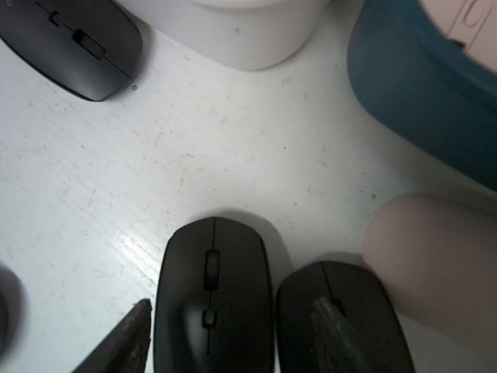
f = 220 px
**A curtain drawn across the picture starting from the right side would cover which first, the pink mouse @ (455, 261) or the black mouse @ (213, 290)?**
the pink mouse

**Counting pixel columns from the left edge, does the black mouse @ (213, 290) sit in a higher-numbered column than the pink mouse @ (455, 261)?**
no

